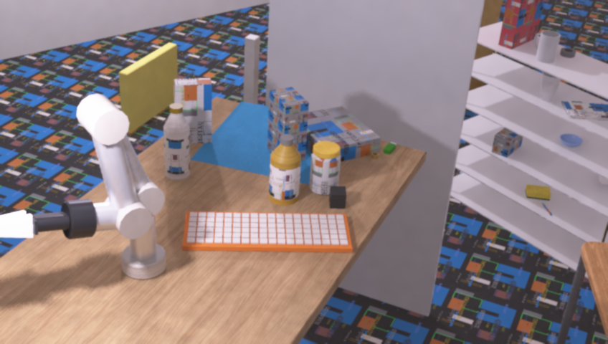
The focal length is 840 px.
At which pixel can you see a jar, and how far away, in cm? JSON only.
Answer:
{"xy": [325, 167], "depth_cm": 191.5}

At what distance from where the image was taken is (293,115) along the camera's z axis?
2.01 metres

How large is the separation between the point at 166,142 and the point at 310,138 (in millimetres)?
381

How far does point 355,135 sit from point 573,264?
143.6 cm

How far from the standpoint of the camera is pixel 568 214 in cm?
320.7

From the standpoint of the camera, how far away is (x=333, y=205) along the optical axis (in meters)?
1.91

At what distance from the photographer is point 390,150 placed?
2140 millimetres

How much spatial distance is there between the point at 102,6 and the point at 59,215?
11.361 ft

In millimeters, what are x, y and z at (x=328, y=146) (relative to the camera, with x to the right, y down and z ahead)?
(57, -59, 1929)

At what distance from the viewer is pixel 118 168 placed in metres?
1.50

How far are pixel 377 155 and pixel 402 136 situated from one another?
48.4 centimetres

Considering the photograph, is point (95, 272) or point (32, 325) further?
point (95, 272)

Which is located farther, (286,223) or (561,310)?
(561,310)

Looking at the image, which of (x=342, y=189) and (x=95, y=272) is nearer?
(x=95, y=272)

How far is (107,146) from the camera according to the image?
1474 mm

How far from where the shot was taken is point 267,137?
2.13 metres

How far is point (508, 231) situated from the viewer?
10.970ft

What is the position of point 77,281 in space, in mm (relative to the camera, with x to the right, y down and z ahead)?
(-446, 215, 1640)

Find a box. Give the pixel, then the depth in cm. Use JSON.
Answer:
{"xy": [287, 118], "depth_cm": 201.0}
